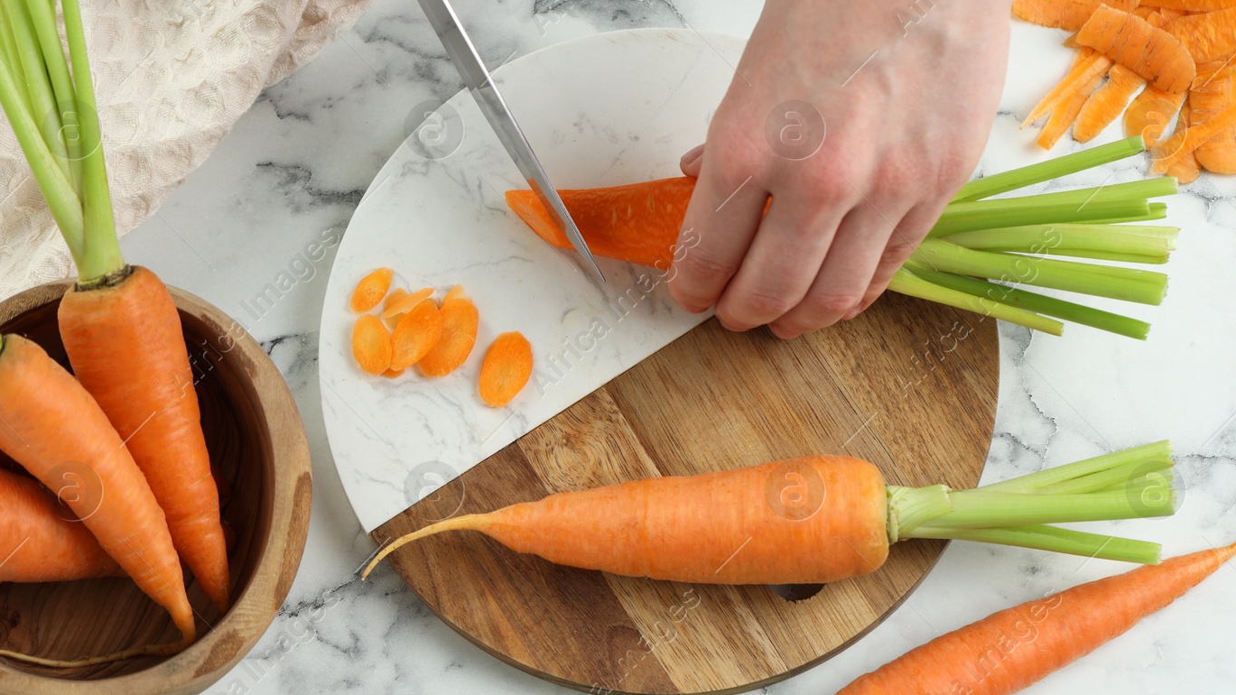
* **nearest pick (the orange carrot at (152, 406), the wooden cutting board at (694, 429)):** The orange carrot.
* **camera range to the whole carrot with green stem at (82, 209):** 48 cm.
* **distance from the orange carrot at (152, 406) to the knife at (456, 41):** 17 cm.
* **farther item, the spot at pixel (1185, 93) vs the knife:** The spot at pixel (1185, 93).
